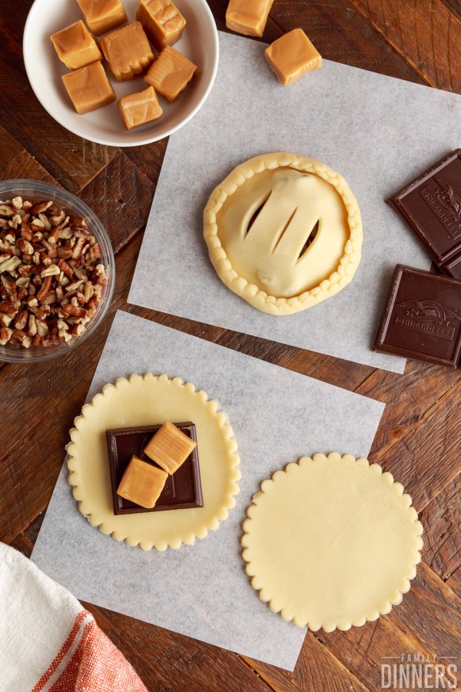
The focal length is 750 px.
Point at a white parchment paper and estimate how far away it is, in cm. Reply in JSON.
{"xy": [217, 558], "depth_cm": 37.8}
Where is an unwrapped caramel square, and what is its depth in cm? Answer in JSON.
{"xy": [127, 51], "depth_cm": 35.3}
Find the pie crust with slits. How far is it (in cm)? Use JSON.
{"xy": [283, 232], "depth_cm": 36.4}
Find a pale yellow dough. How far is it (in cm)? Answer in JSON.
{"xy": [331, 542], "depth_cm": 37.7}
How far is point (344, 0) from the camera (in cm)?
37.9
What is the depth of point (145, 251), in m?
0.38
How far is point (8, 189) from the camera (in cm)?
36.9
